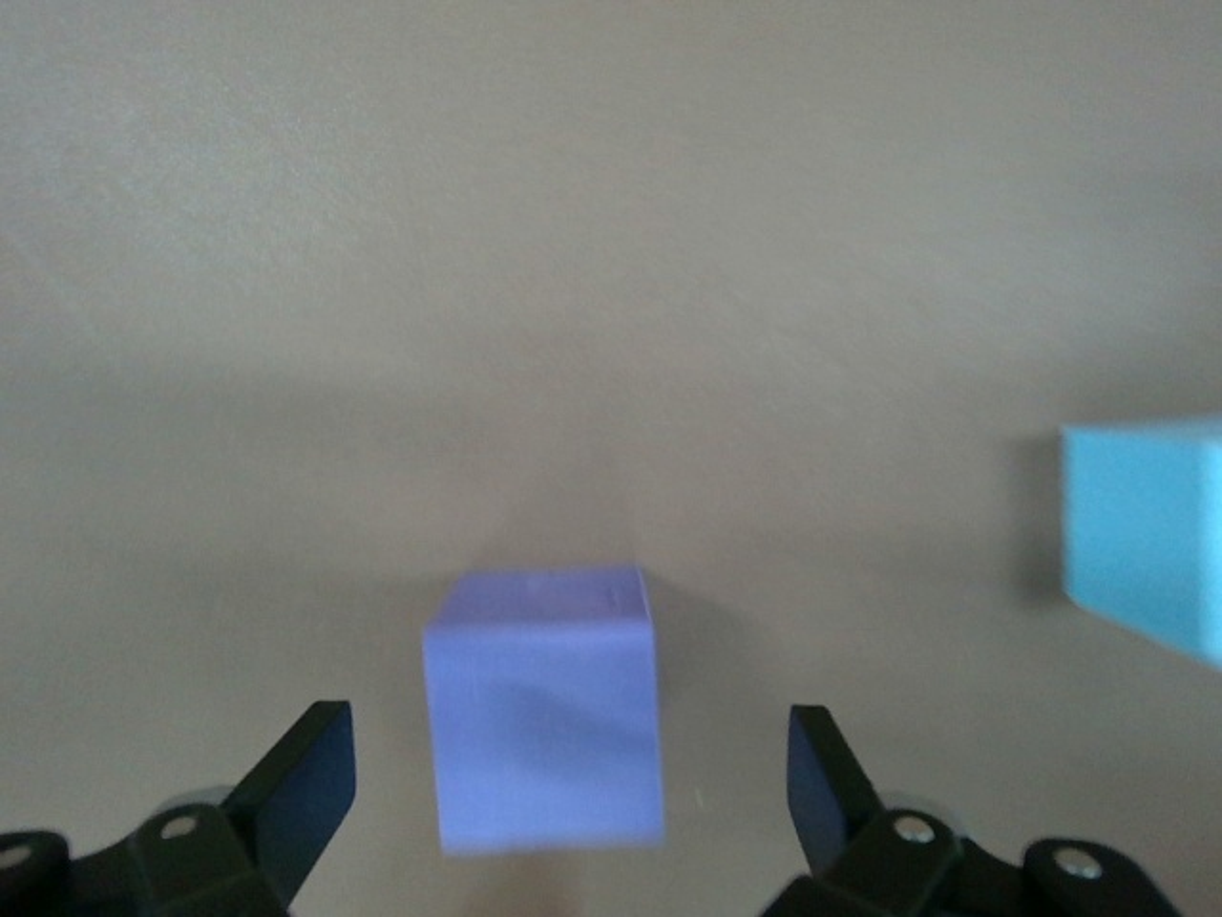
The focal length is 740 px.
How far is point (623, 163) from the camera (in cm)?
23.2
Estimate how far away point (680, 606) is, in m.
0.251
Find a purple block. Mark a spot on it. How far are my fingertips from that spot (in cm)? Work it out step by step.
Where the fingertips would meet: pixel (570, 746), depth ≈ 16.4 cm
Purple block: pixel (541, 673), depth ≈ 19.1 cm
Ahead = object depth - fingertip depth = 19.1 - 16.4 = 2.7 cm
Right of the fingertips ≈ -0.9 cm
Down from the fingertips ≈ -0.9 cm
Distance = √(ahead² + right² + down²) = √(2.7² + (-0.9)² + (-0.9)²) = 3.0 cm
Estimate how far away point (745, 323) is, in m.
0.239
